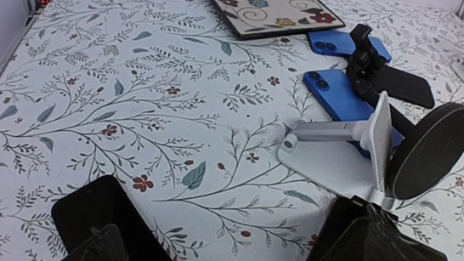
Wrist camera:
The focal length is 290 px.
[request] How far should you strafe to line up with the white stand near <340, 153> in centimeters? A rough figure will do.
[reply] Right 10 cm.
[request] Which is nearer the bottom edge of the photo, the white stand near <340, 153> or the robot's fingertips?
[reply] The robot's fingertips.
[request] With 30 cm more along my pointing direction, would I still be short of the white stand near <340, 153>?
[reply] No.
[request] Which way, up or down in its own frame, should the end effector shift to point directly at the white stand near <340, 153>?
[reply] Down.
